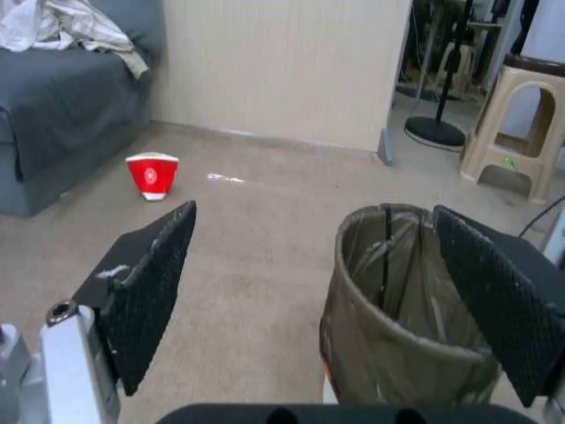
**Question:** distance from the trash can at (405, 312) to the point at (159, 118) in m? Roughly is fine.
**Answer:** About 1.3 m

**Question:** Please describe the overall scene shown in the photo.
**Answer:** The photo shows an indoor room viewed from between two dark gripper fingers. A bin lined with a dark bag stands in the foreground, and a small red and white container rests on the floor farther back. Grey covered furniture is on the left, a pale panel is at the back, and a stool and a black stand are on the right.

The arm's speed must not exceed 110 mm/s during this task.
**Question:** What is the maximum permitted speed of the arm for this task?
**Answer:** 110 mm/s

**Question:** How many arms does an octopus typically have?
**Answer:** Eight arms

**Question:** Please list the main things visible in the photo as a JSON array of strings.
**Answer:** ["lined trash can", "red and white paper container", "plastic stool", "black stand", "grey covered furniture", "crumpled pale cloth", "pale panel", "gripper fingers"]

**Question:** Checking: how far is the trash can at (405, 312) from my camera right now in m? Roughly is fine.
**Answer:** About 0.5 m

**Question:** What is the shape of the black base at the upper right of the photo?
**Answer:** Round and flat

